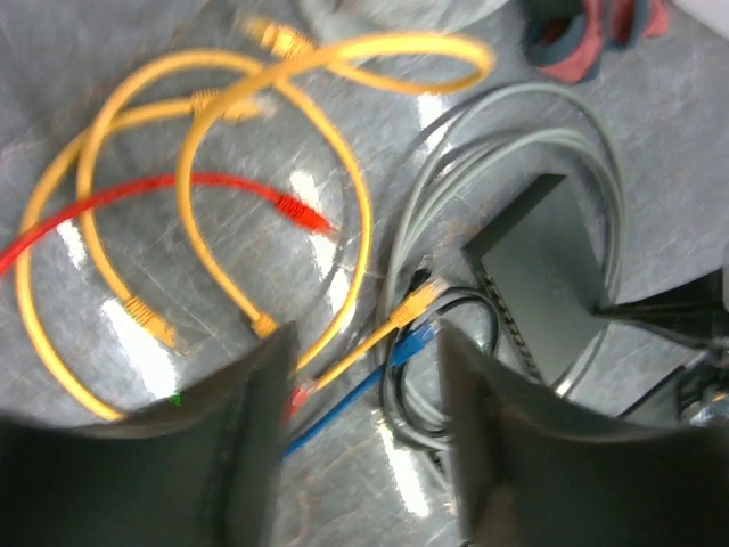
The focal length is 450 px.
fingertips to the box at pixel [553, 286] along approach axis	14.2 centimetres.
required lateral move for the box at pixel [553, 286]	Right.
